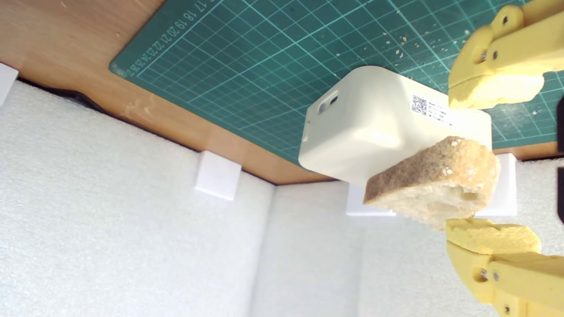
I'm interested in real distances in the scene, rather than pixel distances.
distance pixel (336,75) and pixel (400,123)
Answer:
6.6 cm
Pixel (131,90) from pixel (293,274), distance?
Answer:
34.8 cm
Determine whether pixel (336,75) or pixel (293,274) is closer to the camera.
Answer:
Pixel (336,75)
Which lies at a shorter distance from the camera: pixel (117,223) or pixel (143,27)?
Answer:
Pixel (143,27)
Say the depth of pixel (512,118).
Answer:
27.4 cm
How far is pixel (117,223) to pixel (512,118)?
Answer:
44.8 cm
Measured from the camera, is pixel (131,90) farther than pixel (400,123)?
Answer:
Yes
